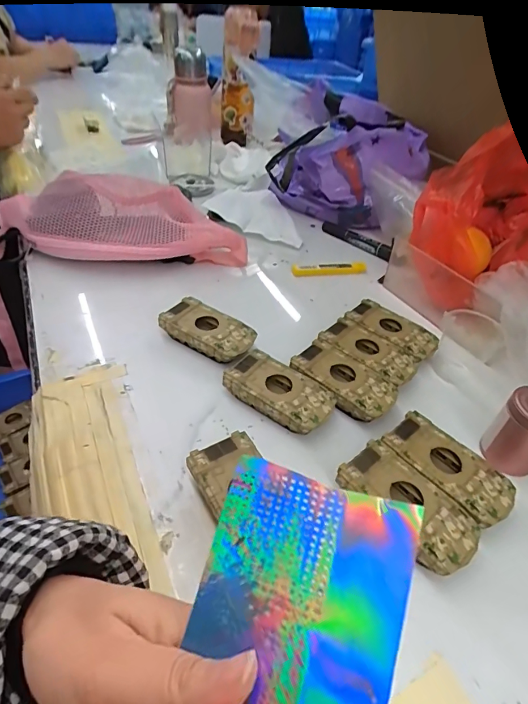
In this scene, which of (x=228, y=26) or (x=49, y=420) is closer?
(x=49, y=420)

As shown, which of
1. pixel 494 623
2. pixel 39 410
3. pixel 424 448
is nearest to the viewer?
pixel 494 623

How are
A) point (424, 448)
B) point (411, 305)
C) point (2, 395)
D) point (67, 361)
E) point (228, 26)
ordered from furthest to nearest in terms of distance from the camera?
1. point (228, 26)
2. point (2, 395)
3. point (411, 305)
4. point (67, 361)
5. point (424, 448)

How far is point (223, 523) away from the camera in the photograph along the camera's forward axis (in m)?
0.175

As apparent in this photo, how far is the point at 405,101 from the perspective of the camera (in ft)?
2.672

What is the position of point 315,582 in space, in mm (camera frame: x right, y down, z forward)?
(19, 87, 156)

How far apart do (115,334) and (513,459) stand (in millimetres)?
395

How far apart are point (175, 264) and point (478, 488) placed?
0.418 metres

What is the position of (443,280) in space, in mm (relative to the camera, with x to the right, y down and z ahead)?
(207, -83, 476)

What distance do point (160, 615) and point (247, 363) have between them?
0.238 m

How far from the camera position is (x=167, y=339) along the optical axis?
17.25 inches

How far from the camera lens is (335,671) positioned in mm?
140

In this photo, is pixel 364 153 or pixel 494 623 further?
pixel 364 153

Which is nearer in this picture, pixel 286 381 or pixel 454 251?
pixel 286 381

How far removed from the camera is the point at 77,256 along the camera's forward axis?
0.505 meters

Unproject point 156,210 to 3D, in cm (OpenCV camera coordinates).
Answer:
(-14.8, -19.5, 56.8)

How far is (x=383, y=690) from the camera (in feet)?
0.438

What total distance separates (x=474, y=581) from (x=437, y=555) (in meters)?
0.035

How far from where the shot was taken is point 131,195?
1.835 ft

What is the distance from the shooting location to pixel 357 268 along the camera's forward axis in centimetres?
56.9

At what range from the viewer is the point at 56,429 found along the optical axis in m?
0.340

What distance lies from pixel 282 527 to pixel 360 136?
1.881ft

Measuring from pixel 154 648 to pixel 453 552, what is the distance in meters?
0.206
